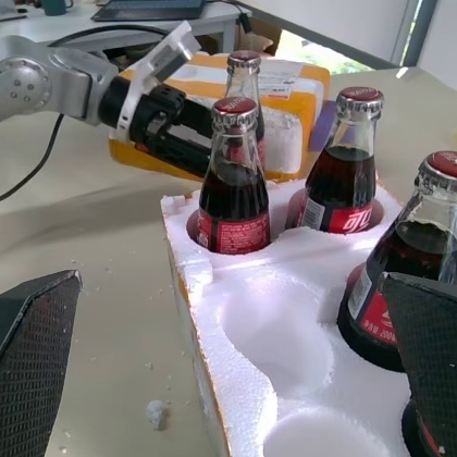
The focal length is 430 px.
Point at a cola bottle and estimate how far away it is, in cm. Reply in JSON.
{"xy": [232, 217], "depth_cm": 28.7}
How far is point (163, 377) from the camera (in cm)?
33.1
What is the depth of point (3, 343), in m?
0.07
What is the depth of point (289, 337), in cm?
26.6
